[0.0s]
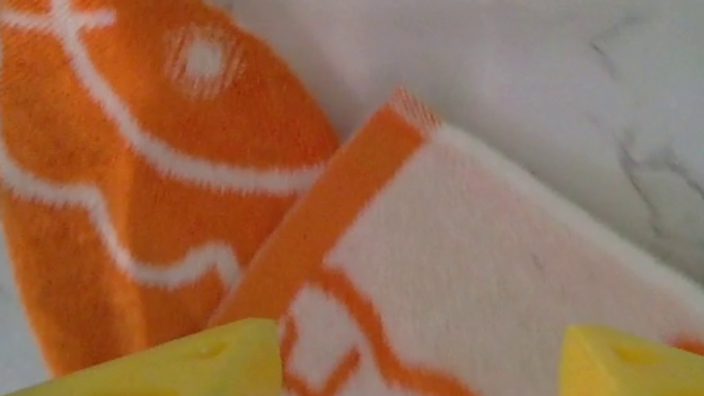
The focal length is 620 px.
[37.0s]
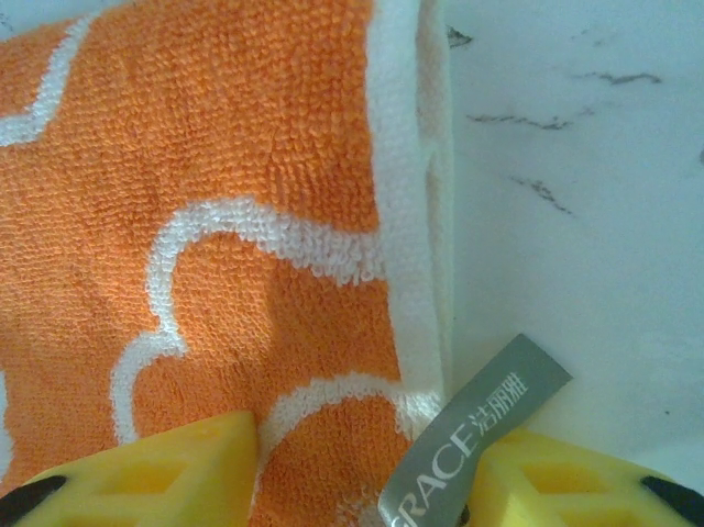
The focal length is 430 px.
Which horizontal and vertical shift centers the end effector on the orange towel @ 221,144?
26 mm left / 58 mm up
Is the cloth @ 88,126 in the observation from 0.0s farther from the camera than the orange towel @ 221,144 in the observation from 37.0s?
yes
